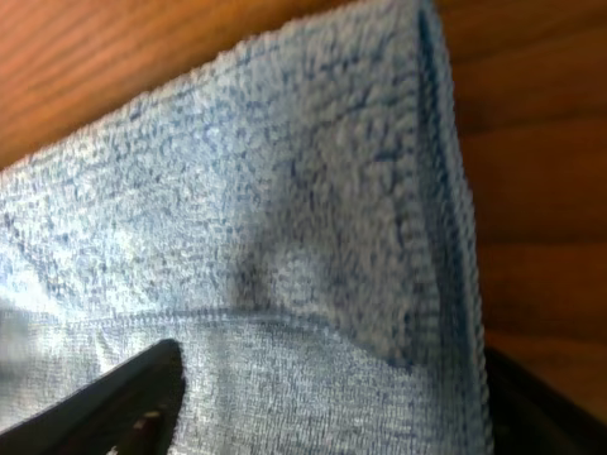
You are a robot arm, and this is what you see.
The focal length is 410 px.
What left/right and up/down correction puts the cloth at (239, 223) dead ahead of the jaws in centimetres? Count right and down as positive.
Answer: [-2.2, -2.9]
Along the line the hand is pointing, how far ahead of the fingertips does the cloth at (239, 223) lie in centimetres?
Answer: 2.1
